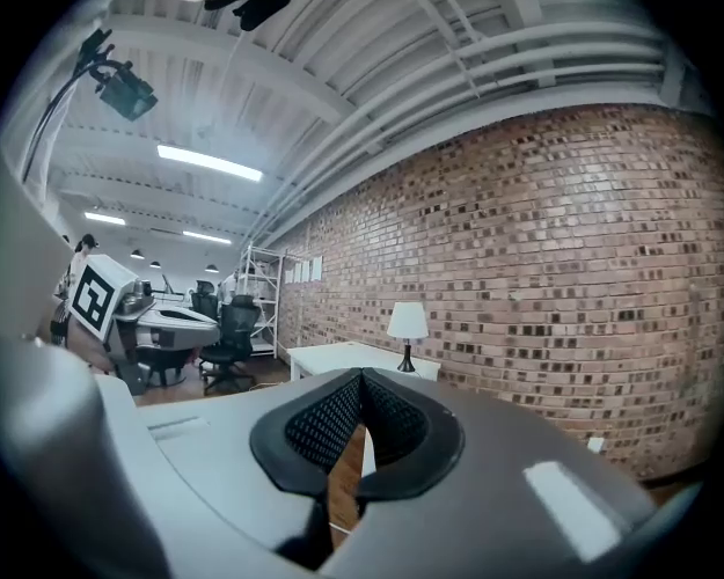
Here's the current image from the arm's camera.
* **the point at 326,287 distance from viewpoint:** 192.7 centimeters
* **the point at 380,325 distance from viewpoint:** 135.2 centimeters
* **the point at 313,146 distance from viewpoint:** 179.0 centimeters
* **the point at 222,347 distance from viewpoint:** 164.2 centimeters
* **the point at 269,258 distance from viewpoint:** 319.2 centimeters
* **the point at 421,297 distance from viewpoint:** 113.7 centimeters
